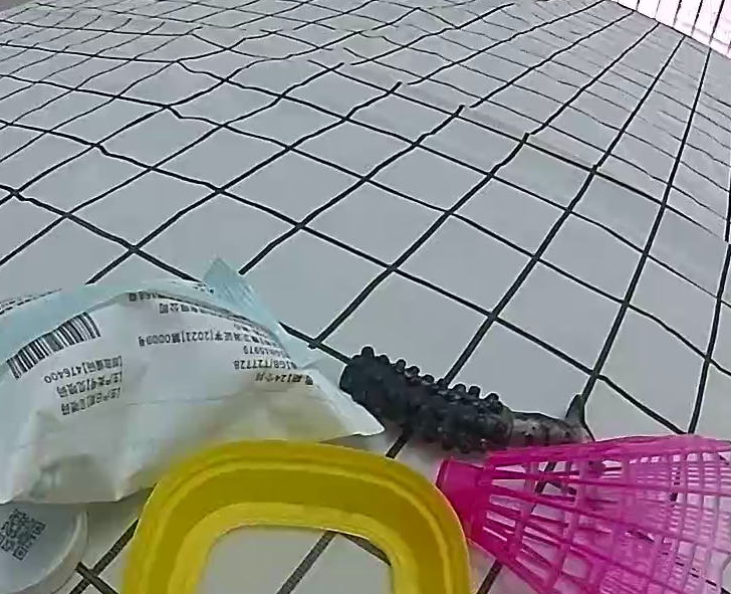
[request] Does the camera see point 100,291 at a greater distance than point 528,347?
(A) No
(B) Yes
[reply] (A)
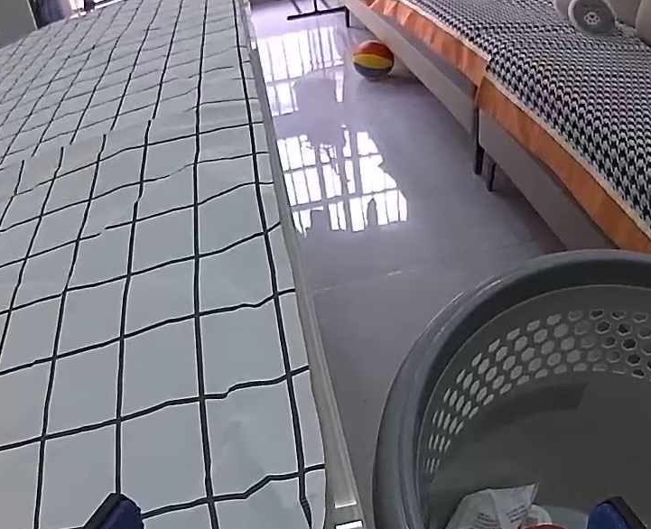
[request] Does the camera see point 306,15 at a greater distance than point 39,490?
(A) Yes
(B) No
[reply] (A)
